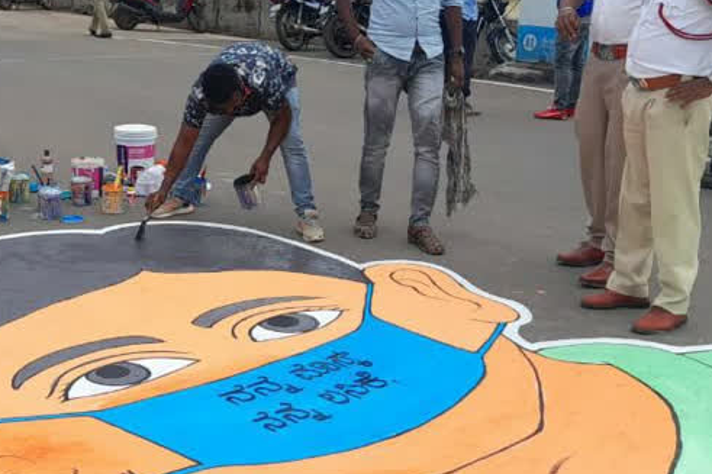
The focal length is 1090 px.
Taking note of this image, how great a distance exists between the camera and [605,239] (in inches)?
223

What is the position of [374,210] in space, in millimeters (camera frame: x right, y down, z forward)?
(108, -151, 6277)

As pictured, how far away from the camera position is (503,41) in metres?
13.6

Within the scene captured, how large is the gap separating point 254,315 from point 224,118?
1682mm

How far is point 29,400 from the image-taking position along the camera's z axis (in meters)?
3.99

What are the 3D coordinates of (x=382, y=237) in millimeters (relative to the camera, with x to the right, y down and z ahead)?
(151, -1, 6344)

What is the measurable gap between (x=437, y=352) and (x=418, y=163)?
1657mm

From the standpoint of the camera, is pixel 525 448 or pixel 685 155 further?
pixel 685 155

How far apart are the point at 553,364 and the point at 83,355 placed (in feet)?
6.32

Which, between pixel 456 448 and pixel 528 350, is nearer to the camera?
pixel 456 448

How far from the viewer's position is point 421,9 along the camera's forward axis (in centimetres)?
582

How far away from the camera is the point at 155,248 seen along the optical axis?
233 inches

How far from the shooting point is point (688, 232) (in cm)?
490

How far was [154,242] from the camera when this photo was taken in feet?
19.7

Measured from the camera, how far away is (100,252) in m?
5.78

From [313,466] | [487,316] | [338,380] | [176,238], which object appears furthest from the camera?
[176,238]

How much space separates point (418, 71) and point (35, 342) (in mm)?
2567

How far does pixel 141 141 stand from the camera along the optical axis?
695 centimetres

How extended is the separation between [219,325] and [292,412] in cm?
96

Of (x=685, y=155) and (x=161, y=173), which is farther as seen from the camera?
(x=161, y=173)

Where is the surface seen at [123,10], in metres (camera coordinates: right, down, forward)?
(-3.84, -3.75, 17.77)

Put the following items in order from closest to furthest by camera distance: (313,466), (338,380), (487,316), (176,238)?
(313,466) < (338,380) < (487,316) < (176,238)

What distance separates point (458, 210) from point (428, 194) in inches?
40.1
